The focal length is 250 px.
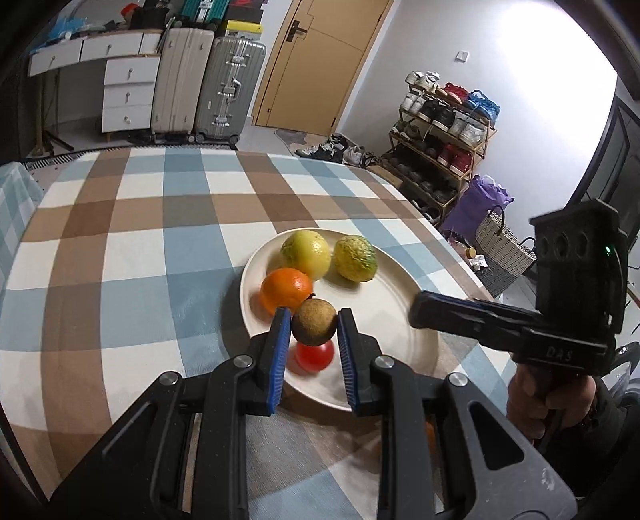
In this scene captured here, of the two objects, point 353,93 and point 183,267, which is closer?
point 183,267

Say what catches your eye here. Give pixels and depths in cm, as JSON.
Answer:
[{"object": "red tomato", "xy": [314, 357], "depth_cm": 16.1}, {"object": "yellow citrus", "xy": [306, 250], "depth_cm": 21.3}, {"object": "shoe rack", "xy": [444, 132], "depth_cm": 134.9}, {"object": "cream plate", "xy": [392, 304], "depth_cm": 26.2}, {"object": "small brown round fruit", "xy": [314, 326], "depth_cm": 12.0}, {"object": "green-yellow citrus", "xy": [355, 258], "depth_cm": 24.2}]

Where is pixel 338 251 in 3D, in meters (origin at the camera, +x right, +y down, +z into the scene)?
(0.026, 0.001, 0.252)

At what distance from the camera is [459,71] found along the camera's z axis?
4.389ft

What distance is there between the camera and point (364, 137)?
2.354 metres

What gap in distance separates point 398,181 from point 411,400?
1761 millimetres

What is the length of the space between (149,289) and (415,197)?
177.0 cm

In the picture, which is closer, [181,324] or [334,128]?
[181,324]

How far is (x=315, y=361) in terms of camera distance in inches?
6.31

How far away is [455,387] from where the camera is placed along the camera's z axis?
6.1 cm

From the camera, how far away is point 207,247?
23.6 cm

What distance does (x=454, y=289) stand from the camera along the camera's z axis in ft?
1.125

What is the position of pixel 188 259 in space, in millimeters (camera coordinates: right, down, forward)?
(-120, 8, 216)

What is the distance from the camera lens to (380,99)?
209.2cm

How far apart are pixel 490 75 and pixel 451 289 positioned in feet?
6.460

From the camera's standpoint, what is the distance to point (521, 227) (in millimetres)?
1232

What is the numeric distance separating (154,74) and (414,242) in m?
1.617

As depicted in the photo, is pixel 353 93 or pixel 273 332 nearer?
pixel 273 332
